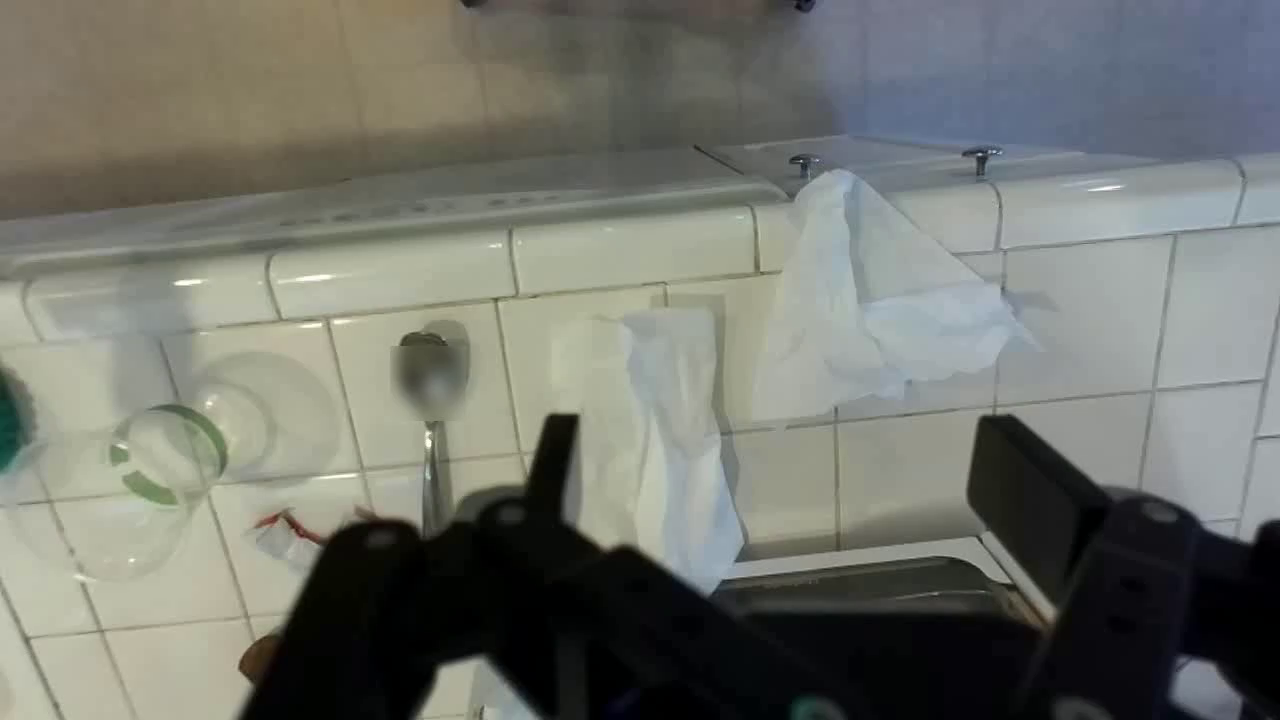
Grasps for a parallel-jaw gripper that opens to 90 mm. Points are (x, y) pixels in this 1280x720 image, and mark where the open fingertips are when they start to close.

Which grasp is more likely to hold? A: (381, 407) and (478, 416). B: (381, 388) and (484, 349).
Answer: B

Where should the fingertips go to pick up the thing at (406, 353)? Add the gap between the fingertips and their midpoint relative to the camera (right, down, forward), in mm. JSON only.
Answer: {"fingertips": [[388, 369], [473, 371]], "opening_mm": 56, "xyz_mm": [-139, 6, 485]}

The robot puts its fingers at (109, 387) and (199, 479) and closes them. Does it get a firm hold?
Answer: No

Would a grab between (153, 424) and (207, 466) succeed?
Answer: No

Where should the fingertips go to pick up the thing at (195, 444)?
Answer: [[141, 390], [242, 484]]

